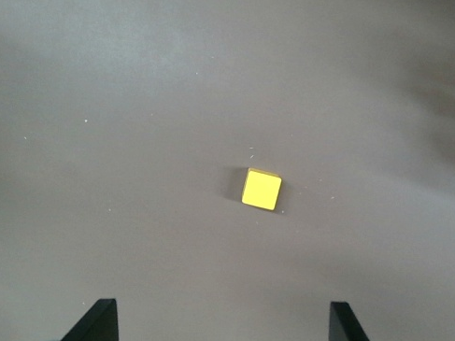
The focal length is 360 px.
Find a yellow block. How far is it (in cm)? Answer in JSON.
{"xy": [262, 184], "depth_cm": 53.3}
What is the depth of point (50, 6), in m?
0.55
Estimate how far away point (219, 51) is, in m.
0.56
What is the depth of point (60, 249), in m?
0.60
